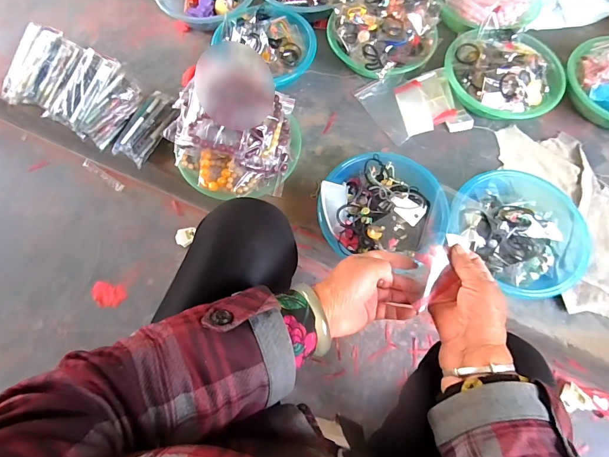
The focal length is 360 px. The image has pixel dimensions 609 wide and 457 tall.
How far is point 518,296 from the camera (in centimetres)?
66.9

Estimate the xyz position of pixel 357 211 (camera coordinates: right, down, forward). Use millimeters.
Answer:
(96, -33, 665)

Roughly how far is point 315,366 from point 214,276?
19.40 inches

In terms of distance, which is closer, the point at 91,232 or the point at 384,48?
the point at 384,48

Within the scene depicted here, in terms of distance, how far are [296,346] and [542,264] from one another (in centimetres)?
51.8

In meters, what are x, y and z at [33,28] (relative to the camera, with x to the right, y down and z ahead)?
(-0.575, -0.425, 0.725)

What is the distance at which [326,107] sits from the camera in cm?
79.6

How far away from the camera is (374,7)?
30.20 inches

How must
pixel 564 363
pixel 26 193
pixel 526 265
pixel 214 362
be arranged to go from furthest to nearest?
pixel 26 193 → pixel 564 363 → pixel 526 265 → pixel 214 362

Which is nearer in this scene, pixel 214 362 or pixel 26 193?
pixel 214 362

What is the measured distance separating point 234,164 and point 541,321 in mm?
602

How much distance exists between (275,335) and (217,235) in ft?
0.427

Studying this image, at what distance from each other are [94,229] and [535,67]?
1073 millimetres

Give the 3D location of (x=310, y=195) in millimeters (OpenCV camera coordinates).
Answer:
(12, -68, 725)

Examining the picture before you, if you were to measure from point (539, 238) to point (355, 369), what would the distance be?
0.444 meters

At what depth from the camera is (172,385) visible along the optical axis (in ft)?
0.953

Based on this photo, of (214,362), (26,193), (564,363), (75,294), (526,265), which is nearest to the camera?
(214,362)

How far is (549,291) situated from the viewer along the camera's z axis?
65.2 centimetres

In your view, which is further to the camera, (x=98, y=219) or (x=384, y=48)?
(x=98, y=219)

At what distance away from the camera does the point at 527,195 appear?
27.65 inches

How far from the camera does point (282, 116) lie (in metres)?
0.656

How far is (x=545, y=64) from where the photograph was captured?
759mm

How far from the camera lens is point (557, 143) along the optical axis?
0.777 m
